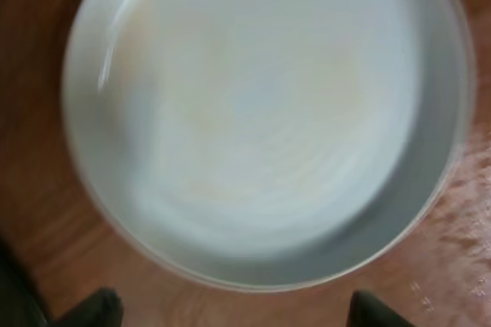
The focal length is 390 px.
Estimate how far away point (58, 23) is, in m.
0.219
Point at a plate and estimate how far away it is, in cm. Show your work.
Position in the image: (264, 106)
Opposite edges: (63, 120), (468, 120)
Size in pixels = 468 - 63 = 405 px
True size ≈ 21.8 cm
Depth = focal length · true size / size in pixels = 390 · 21.8 / 405 = 21.0 cm
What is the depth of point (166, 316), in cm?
25.0
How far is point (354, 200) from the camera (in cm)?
20.9
